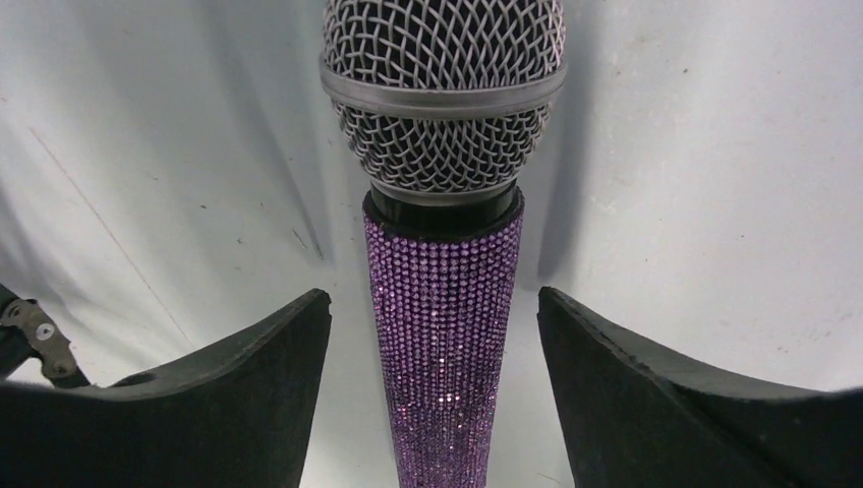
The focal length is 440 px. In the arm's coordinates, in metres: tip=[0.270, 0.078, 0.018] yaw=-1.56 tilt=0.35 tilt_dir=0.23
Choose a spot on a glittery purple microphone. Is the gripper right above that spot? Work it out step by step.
Glittery purple microphone: at (445, 70)
Going straight down, the gripper lands at: (433, 296)
Offset right in the image ~ 0.006 m
Offset up in the image ~ 0.079 m
Image right, in the arm's axes = (cos(yaw), sin(yaw)) = (cos(-1.56), sin(-1.56)) = (0.011, -1.000)
Image up, in the arm's axes = (-sin(yaw), cos(yaw)) = (1.000, 0.011)
Move = offset right * image right + offset up * image up = 0.006 * (0.011, -1.000) + 0.079 * (1.000, 0.011) = (0.079, -0.005) m
New position = tip + move = (0.270, 0.078) + (0.079, -0.005) = (0.349, 0.073) m
Distance to move = sqrt(0.079**2 + (-0.005)**2) = 0.079 m
Lined up (within 0.02 m)? 0.079 >= 0.02, so no
